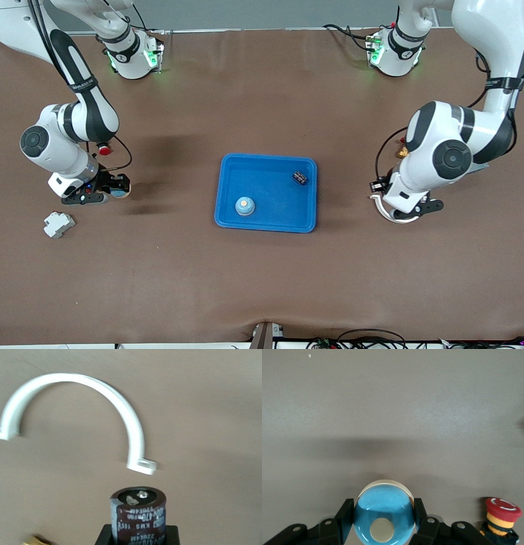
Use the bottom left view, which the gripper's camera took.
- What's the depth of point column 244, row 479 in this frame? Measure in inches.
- 12.2 inches
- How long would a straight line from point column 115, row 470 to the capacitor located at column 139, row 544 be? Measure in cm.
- 20.4 centimetres
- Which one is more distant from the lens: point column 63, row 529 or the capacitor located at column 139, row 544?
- point column 63, row 529
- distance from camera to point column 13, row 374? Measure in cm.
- 31.7 centimetres
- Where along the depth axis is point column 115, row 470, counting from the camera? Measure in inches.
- 13.1 inches
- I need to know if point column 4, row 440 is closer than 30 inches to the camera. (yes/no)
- yes
